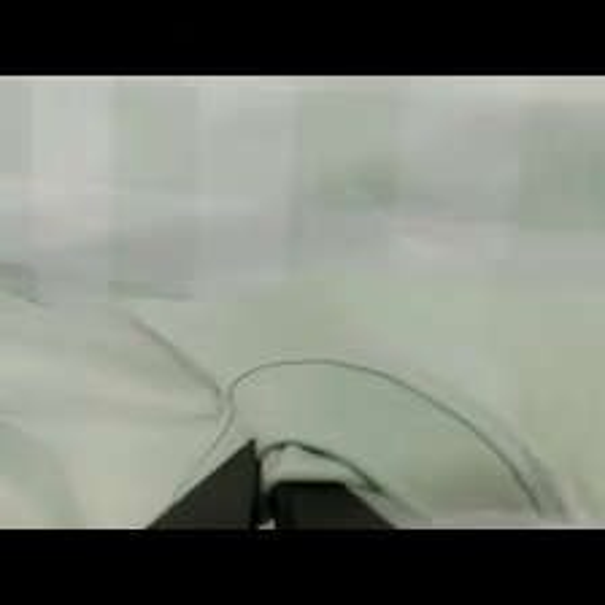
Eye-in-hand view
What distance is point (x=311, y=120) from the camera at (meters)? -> 0.223
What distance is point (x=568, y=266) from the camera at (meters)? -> 0.208
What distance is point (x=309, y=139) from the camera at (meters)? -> 0.226
